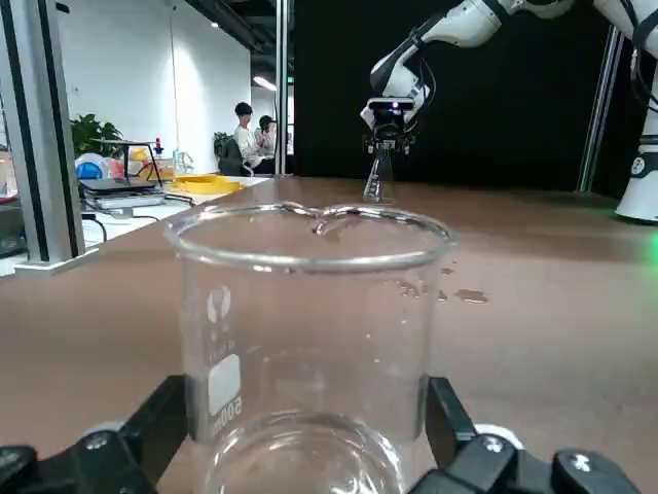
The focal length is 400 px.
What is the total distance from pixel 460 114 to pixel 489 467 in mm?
1560

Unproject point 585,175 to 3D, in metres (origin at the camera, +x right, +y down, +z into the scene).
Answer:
(0.951, -0.288, 1.477)

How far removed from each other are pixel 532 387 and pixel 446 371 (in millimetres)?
53

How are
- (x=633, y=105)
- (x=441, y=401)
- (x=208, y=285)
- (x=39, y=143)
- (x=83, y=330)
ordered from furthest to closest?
(x=633, y=105)
(x=39, y=143)
(x=83, y=330)
(x=208, y=285)
(x=441, y=401)

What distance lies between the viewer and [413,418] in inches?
7.20

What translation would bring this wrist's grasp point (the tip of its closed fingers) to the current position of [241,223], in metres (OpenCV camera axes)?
(-0.034, -0.064, 0.034)

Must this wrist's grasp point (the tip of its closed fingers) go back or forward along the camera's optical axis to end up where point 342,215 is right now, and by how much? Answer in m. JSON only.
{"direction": "forward", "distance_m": 0.062}

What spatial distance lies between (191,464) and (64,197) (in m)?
0.358

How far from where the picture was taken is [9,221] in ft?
1.572

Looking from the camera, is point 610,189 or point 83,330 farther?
point 610,189

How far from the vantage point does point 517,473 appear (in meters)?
0.089

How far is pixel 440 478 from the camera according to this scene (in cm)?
7.7

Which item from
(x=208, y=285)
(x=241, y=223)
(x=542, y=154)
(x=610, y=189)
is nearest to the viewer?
(x=208, y=285)

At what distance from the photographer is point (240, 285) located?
15.2 cm

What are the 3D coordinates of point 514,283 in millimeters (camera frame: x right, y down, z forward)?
(205, 35, 444)

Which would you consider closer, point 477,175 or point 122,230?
point 122,230

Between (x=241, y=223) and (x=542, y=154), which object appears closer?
(x=241, y=223)

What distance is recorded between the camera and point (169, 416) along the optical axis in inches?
4.83

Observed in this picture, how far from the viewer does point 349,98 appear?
148.2 cm

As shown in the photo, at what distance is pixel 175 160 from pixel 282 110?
46.2 cm

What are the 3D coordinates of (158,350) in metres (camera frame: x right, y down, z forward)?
(-0.121, 0.069, 0.279)

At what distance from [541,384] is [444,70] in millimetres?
1422

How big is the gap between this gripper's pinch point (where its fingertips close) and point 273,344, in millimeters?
20

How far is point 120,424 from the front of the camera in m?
0.113

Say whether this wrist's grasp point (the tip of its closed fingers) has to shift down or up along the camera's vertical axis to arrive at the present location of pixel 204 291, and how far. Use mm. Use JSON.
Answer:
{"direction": "up", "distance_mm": 36}

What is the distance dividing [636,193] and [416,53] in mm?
627

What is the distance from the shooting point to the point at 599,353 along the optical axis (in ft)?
0.982
